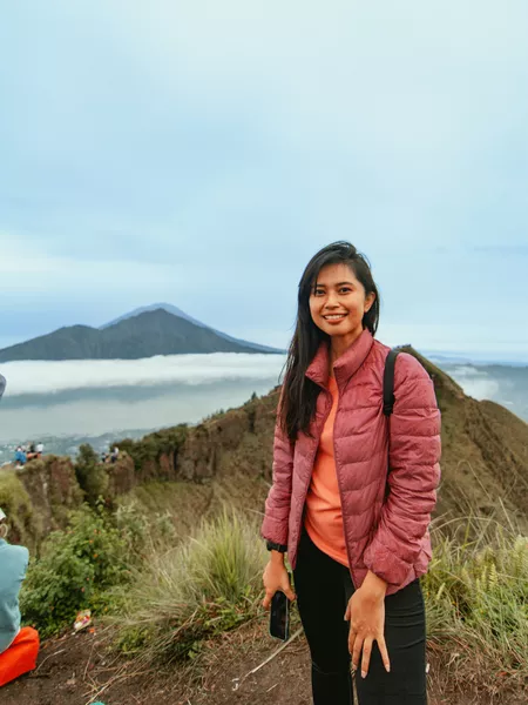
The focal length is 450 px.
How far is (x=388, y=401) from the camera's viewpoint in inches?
59.3

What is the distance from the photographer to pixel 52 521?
20.5 metres

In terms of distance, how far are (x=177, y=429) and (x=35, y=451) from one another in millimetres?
25755

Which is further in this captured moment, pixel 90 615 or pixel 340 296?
pixel 90 615

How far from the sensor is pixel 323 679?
6.10 feet

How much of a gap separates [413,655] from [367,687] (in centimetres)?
20

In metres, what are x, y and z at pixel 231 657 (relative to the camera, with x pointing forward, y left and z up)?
(2.84, 0.20, -1.91)

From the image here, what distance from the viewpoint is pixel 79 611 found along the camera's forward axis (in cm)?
377

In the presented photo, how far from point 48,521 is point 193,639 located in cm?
2090

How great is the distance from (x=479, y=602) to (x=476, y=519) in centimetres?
102

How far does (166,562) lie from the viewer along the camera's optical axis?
397 cm

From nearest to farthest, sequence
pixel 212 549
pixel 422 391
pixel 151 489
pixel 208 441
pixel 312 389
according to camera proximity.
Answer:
pixel 422 391 < pixel 312 389 < pixel 212 549 < pixel 151 489 < pixel 208 441

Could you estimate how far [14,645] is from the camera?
3031 millimetres

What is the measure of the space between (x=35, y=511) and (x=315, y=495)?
20.1 meters

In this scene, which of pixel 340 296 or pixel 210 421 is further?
pixel 210 421

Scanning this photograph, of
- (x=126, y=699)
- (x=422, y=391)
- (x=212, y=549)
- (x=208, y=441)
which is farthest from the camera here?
(x=208, y=441)

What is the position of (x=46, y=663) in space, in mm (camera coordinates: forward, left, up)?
(3207, 1544, -2201)

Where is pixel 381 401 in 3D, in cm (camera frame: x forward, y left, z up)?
(153, -40, -16)

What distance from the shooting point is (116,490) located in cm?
3331

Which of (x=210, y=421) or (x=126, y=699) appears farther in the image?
(x=210, y=421)

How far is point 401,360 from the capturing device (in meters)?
1.55

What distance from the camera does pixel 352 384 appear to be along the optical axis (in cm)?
162

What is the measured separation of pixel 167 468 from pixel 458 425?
94.8 ft
